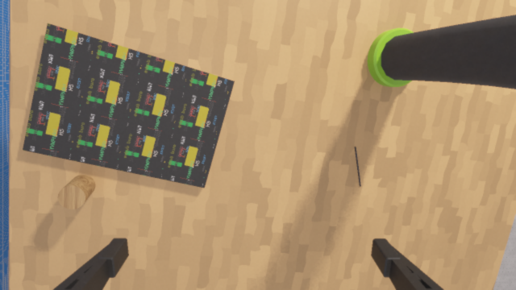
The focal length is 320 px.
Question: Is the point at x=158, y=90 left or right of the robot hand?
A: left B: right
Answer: A

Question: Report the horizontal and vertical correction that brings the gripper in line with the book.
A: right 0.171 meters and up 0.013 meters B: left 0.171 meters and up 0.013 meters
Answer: B

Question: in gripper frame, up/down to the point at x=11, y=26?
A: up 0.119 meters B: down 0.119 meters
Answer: A

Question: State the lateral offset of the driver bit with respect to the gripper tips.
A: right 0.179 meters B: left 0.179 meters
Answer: A

